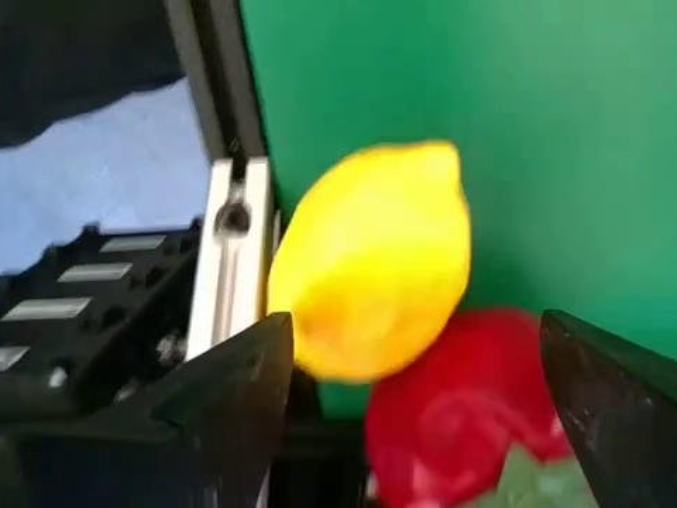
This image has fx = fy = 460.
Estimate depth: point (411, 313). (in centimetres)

11.2 centimetres.

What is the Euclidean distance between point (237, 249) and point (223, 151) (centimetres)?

3.0 centimetres.

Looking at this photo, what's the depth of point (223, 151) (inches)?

5.6 inches.

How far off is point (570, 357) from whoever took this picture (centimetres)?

9.5 centimetres.

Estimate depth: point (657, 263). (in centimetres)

13.4 centimetres.

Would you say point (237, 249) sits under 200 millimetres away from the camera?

Yes.

